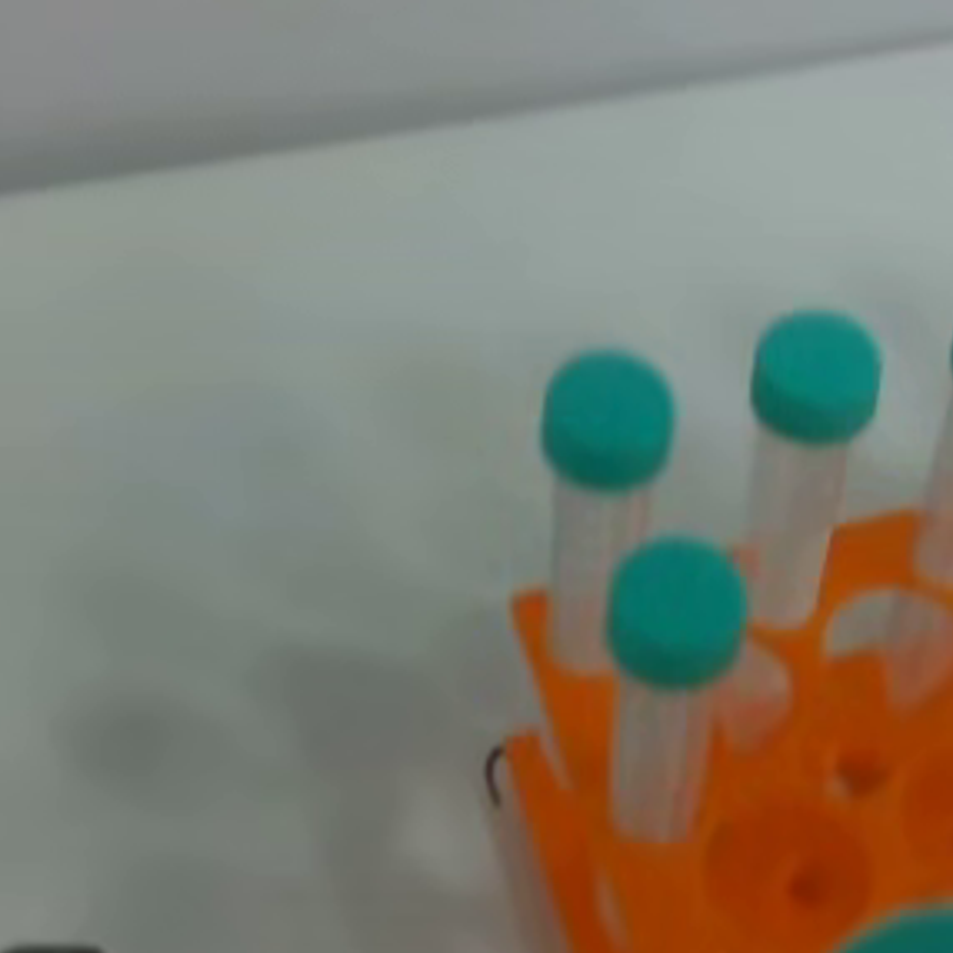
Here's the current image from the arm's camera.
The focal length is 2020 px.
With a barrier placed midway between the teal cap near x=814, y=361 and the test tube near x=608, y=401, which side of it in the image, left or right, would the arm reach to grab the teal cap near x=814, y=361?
Right.
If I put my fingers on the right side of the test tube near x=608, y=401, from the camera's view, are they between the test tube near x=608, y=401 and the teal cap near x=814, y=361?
Yes.
